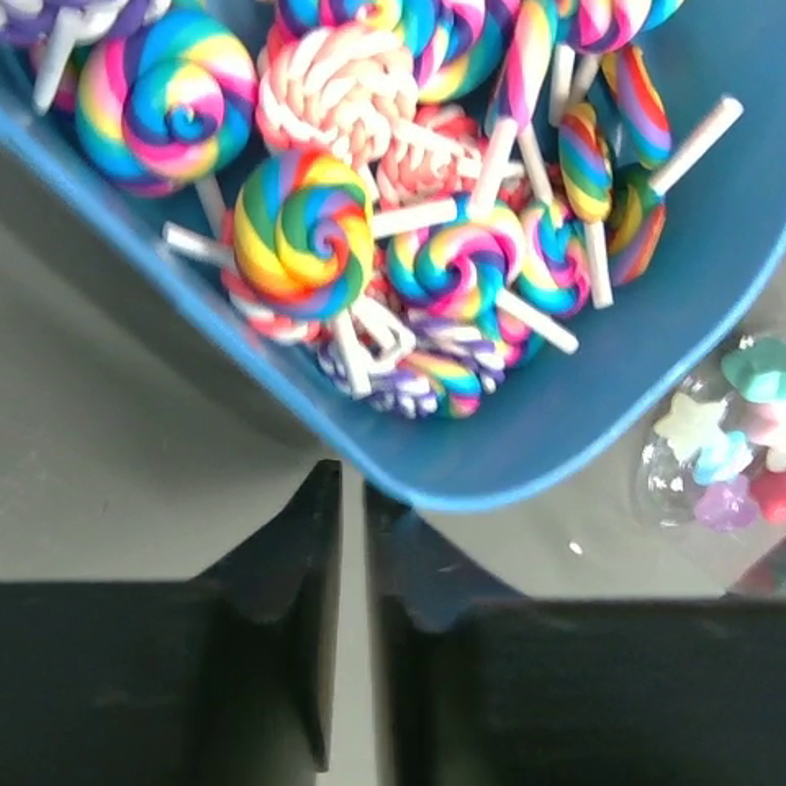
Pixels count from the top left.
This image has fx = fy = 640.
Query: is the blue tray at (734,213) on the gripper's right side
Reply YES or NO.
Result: YES
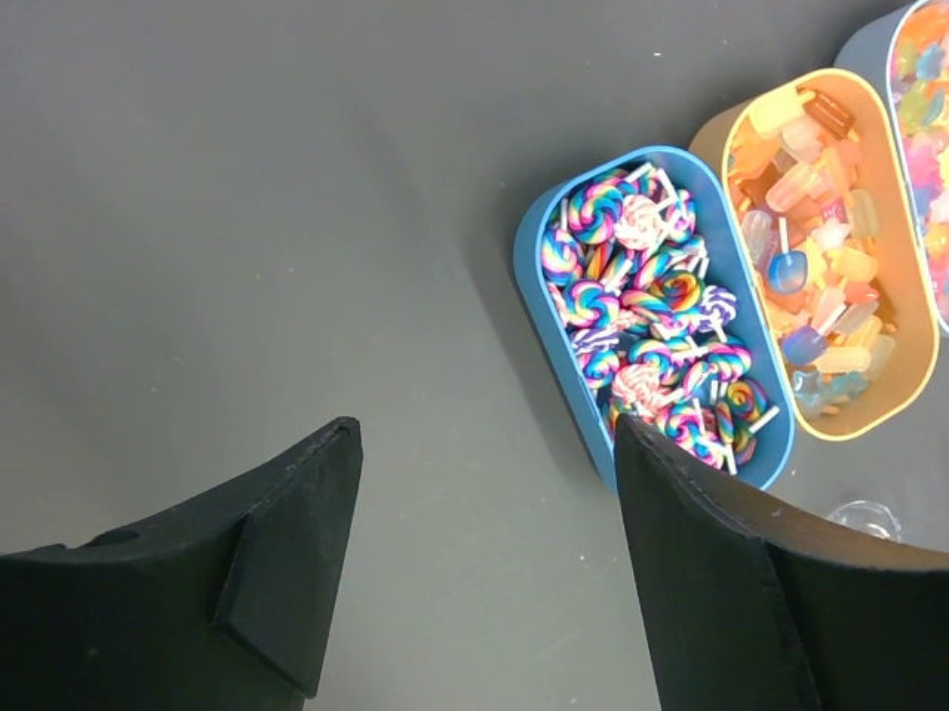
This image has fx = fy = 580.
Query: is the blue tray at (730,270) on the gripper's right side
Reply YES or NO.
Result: YES
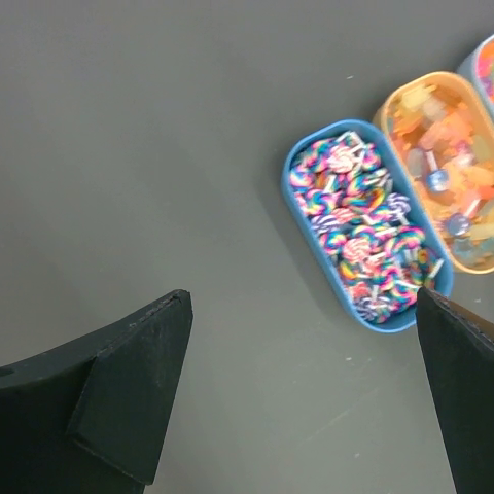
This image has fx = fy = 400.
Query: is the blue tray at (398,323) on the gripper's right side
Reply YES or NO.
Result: YES
